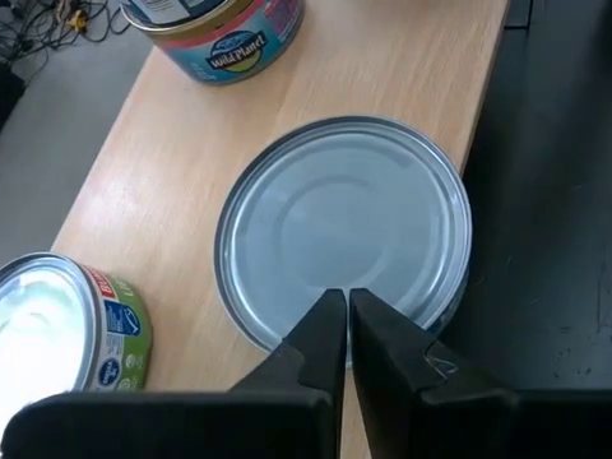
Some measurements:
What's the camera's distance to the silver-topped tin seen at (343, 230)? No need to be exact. about 0.14 m
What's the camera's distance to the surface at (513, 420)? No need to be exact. about 0.04 m
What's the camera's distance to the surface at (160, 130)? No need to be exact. about 0.23 m
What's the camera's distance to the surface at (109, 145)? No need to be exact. about 0.24 m
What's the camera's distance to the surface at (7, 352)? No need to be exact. about 0.16 m
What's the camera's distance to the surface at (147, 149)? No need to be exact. about 0.22 m
